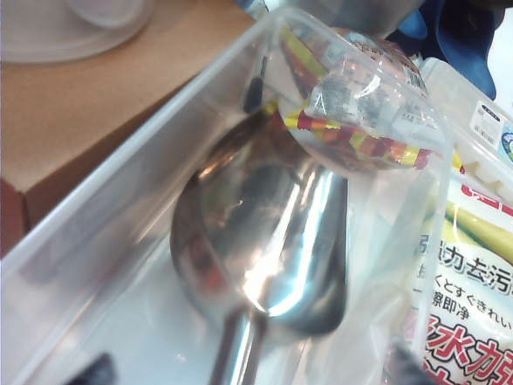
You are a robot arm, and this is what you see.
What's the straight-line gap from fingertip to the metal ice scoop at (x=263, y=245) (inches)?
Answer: 3.5 inches from the fingertips.
